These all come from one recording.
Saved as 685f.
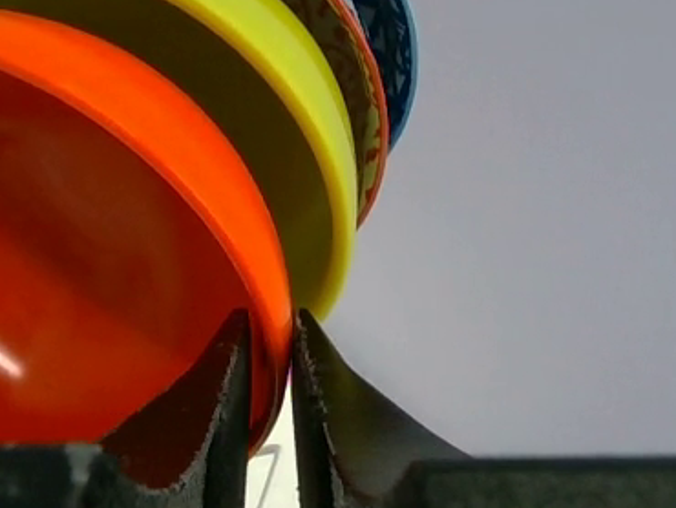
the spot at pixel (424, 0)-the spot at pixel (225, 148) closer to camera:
The spot at pixel (225, 148)
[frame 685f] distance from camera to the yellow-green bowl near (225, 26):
12.3 centimeters
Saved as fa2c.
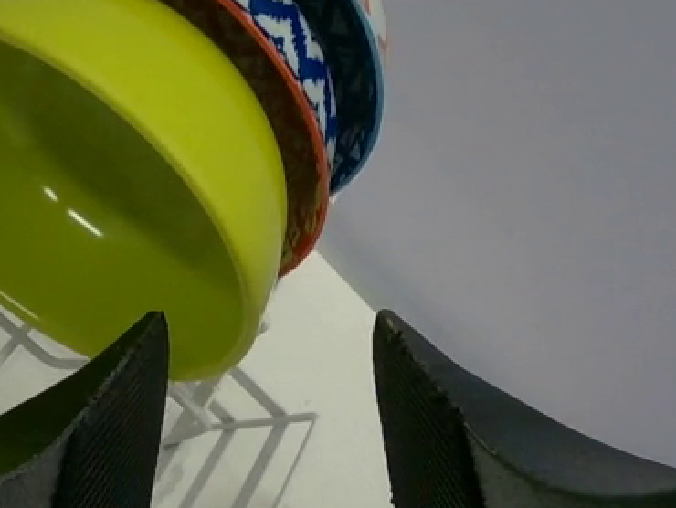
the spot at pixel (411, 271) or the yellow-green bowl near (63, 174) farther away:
The spot at pixel (411, 271)
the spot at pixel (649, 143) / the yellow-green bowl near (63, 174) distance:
39.4 centimeters
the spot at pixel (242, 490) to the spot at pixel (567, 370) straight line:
32.9 centimeters
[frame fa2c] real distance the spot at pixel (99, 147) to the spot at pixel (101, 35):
7.9 centimeters
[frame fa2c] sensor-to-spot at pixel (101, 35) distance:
12.9 centimeters
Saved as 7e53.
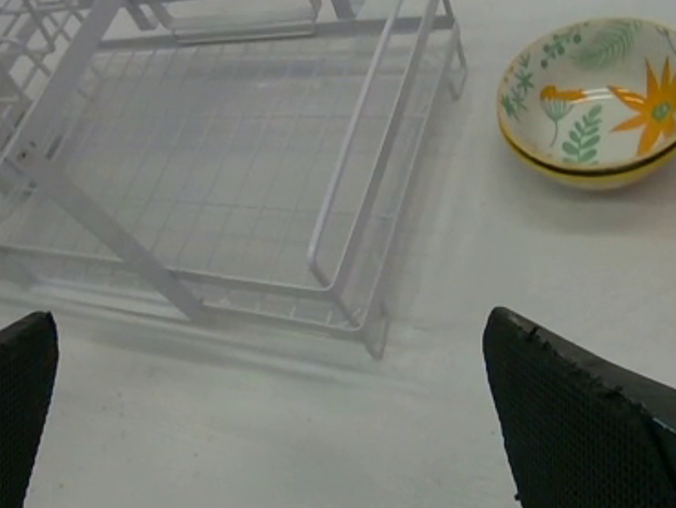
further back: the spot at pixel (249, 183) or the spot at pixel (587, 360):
The spot at pixel (249, 183)
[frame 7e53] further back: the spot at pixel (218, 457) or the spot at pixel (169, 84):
The spot at pixel (169, 84)
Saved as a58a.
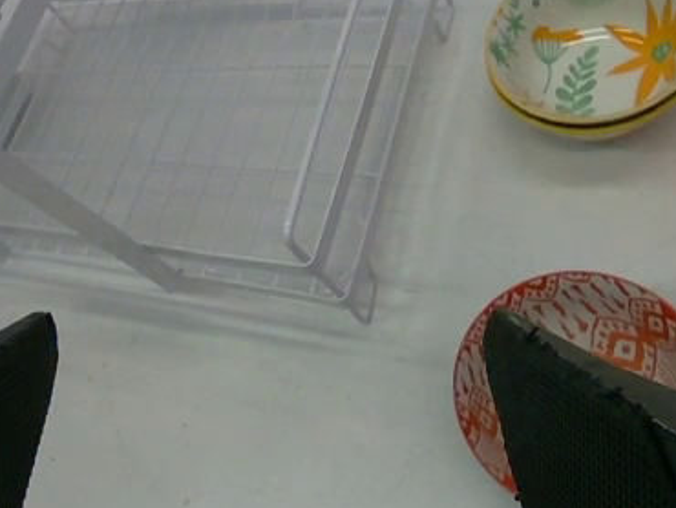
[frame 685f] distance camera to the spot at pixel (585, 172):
50.8 centimeters
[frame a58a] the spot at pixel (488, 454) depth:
36.1 centimeters
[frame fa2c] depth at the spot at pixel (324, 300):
61.5 centimeters
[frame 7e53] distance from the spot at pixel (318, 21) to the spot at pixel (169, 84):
19.2 centimeters
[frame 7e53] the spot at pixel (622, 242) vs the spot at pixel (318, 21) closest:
The spot at pixel (622, 242)
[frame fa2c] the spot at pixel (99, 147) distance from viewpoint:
20.3 centimeters
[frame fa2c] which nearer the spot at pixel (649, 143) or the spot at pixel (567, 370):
The spot at pixel (649, 143)
